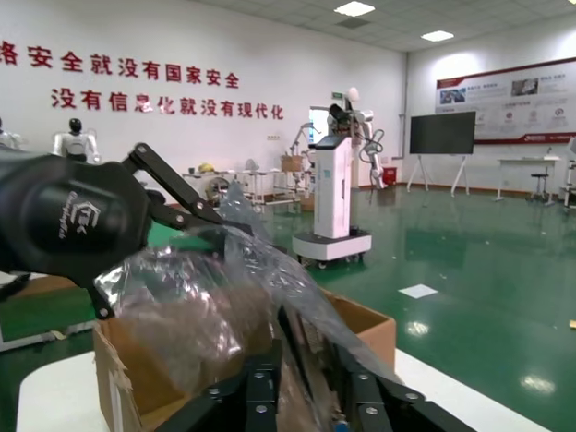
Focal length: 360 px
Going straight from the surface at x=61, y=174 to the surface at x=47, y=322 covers 8.9 ft.
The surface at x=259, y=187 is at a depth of 21.2 ft.
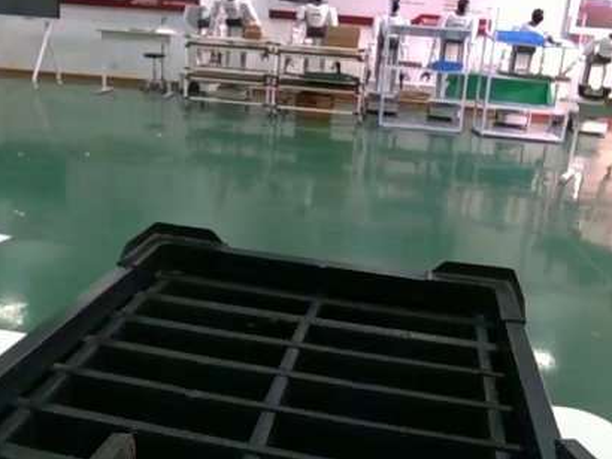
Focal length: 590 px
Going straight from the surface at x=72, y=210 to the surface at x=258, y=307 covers 9.8 ft.
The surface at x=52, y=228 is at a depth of 9.7 ft.
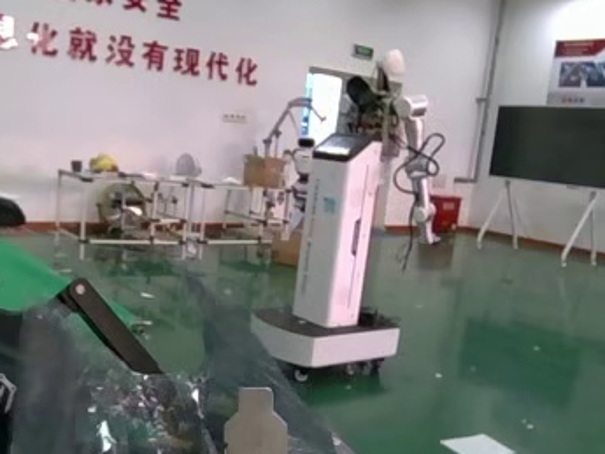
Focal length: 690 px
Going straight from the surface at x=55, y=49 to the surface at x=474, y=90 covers 16.5 ft.
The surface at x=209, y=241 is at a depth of 20.6 ft.
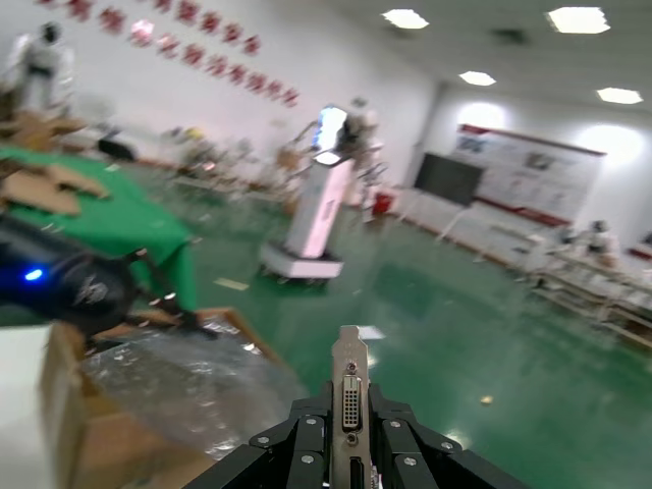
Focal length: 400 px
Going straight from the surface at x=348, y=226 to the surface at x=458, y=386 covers 14.7 ft.
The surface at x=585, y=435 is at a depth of 9.0 ft.
